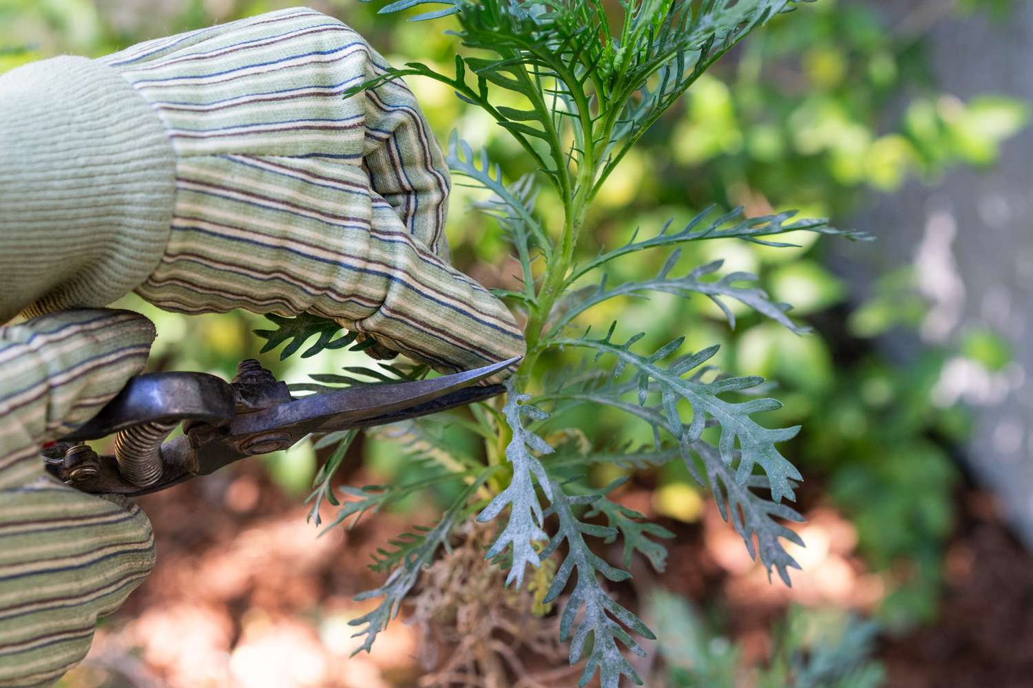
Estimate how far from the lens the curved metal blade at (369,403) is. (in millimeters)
Approx. 426 millimeters
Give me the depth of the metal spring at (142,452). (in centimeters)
Approx. 41.2 centimeters
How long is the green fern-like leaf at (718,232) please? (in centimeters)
Approx. 10.8 centimeters
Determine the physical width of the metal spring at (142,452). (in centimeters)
Approx. 1.6 centimeters
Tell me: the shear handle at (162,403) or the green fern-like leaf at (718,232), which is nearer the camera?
The shear handle
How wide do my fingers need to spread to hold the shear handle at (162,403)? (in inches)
Approx. 0.6 inches
